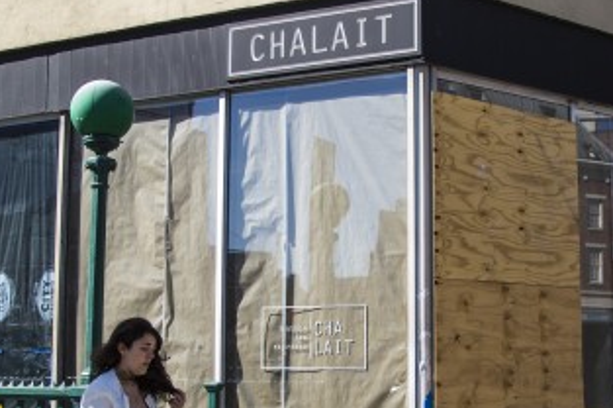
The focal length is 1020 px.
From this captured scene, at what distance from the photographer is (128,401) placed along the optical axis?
4.78 m

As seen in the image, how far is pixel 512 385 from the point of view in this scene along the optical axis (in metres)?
7.31

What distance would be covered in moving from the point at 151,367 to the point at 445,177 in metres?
3.01

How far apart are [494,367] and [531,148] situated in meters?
1.74

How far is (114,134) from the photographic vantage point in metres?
5.82

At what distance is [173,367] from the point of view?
8110 millimetres

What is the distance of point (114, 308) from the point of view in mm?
8509

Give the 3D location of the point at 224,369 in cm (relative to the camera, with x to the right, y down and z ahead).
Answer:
(-63, 127, 779)

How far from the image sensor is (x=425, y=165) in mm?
7236

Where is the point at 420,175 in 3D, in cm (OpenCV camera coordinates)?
(80, -20, 723)

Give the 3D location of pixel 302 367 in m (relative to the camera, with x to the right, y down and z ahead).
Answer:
(-0.03, 1.21, 7.51)

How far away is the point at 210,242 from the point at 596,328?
319cm

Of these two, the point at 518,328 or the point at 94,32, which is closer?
the point at 518,328

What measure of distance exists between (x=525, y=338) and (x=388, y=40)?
2388 millimetres

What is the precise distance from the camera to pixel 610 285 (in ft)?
27.4

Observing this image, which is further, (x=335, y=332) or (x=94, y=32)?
(x=94, y=32)

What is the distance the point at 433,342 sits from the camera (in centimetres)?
699

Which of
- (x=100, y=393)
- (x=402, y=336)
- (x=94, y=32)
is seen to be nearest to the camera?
(x=100, y=393)

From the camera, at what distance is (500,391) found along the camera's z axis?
7.24 metres

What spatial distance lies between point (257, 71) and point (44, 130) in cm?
237

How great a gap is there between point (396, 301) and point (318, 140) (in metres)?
1.39

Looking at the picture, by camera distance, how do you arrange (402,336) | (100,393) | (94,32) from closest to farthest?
1. (100,393)
2. (402,336)
3. (94,32)

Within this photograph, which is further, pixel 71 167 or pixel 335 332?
pixel 71 167
